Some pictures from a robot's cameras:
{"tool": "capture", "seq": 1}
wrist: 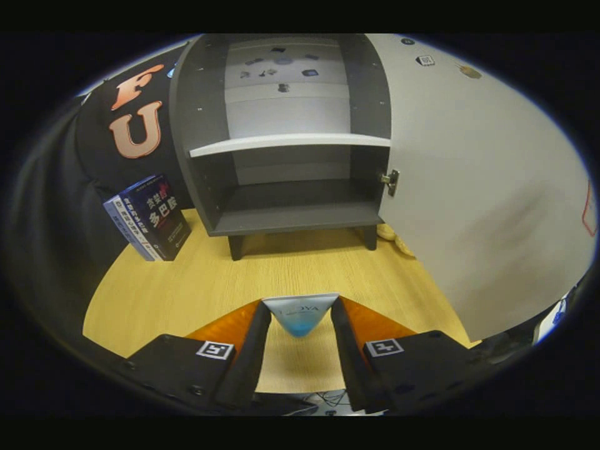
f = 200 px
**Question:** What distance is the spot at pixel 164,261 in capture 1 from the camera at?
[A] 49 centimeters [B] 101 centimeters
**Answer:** [A]

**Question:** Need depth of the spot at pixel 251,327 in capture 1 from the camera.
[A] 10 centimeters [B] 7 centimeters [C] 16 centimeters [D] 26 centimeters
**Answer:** [A]

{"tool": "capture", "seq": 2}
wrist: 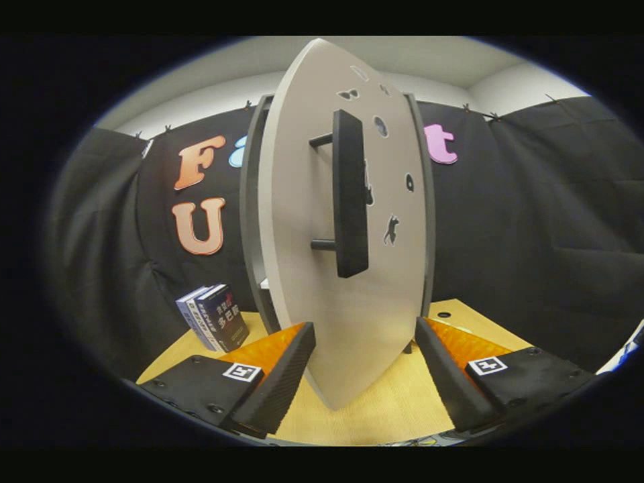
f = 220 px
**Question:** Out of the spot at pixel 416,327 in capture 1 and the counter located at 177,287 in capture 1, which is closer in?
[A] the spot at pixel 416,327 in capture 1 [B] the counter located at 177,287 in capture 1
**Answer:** [A]

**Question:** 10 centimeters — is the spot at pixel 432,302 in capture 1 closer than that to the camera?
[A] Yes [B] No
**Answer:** [B]

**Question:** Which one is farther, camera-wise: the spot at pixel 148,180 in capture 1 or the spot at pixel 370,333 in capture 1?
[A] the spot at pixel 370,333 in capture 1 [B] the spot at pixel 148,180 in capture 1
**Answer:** [B]

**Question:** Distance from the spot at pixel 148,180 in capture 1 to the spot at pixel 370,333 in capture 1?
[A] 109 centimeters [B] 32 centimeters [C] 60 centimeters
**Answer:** [C]

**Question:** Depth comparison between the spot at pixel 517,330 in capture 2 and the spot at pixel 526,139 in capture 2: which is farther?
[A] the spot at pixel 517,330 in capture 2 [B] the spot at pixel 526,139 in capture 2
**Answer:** [A]

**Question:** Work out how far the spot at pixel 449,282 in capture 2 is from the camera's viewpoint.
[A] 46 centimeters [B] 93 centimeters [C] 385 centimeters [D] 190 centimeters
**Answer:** [B]

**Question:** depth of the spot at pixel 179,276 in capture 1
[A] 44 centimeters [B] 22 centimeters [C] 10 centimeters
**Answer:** [A]

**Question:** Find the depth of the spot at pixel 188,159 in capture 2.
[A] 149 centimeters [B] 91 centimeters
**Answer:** [B]

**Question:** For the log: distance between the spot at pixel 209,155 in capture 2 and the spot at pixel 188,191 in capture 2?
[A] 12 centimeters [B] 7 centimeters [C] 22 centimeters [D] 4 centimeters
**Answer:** [C]

